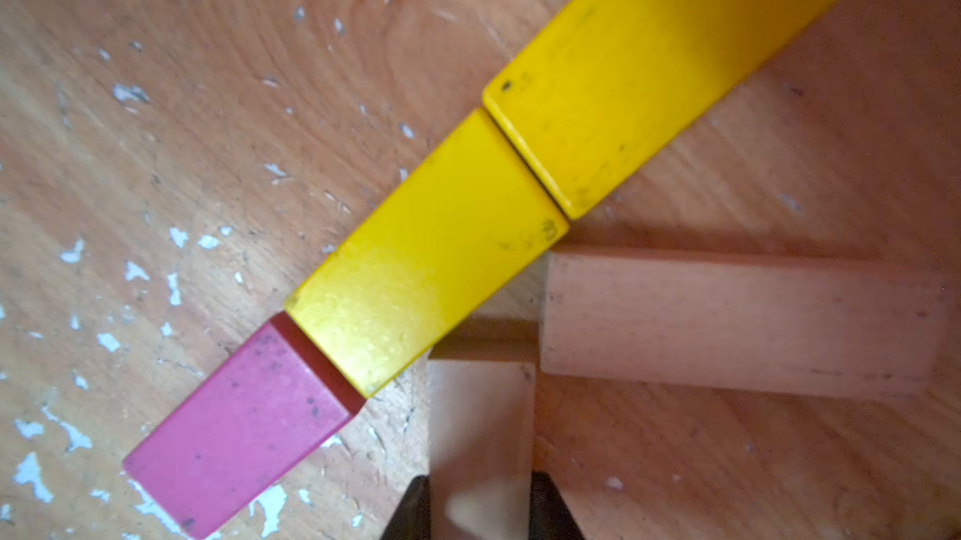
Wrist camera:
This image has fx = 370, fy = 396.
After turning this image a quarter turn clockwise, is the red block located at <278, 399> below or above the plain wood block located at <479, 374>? above
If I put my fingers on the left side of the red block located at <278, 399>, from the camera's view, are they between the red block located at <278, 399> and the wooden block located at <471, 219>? no
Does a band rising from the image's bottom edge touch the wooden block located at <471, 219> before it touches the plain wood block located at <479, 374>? no
